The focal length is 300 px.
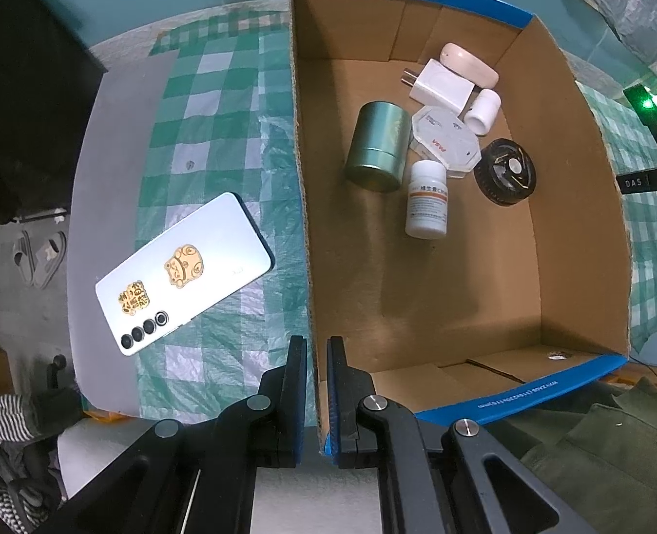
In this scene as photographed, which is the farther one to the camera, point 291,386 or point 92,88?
point 92,88

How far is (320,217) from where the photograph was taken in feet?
0.766

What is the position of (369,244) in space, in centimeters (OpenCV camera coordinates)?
(3.2, -1.7, 23.4)

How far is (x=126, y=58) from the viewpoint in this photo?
65.7 cm

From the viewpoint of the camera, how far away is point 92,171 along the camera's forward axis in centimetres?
22.7

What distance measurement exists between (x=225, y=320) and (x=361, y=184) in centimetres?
15.1

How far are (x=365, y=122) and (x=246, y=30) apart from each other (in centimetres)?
20.1

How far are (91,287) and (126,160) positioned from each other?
12.8cm

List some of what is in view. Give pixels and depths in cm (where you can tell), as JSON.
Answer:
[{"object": "white phone", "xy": [184, 275], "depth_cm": 22.1}, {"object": "white pill bottle", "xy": [428, 200], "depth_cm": 20.7}, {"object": "black round fan", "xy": [506, 173], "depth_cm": 21.7}, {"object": "white charger", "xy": [442, 85], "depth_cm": 22.3}, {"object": "cardboard box", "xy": [574, 231]}, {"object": "green tin", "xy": [376, 146], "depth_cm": 19.8}]

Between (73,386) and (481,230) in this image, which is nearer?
(481,230)

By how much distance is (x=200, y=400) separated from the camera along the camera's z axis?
21.5 centimetres

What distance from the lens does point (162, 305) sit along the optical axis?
21.7 centimetres

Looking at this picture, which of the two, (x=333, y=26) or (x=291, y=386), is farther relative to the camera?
(x=333, y=26)

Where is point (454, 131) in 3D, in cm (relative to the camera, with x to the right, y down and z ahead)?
(11.1, -11.7, 22.5)

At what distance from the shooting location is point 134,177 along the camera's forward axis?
0.230 metres

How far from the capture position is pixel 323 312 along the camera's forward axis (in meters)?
0.227

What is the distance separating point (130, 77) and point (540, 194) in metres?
0.455

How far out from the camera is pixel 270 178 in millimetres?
236
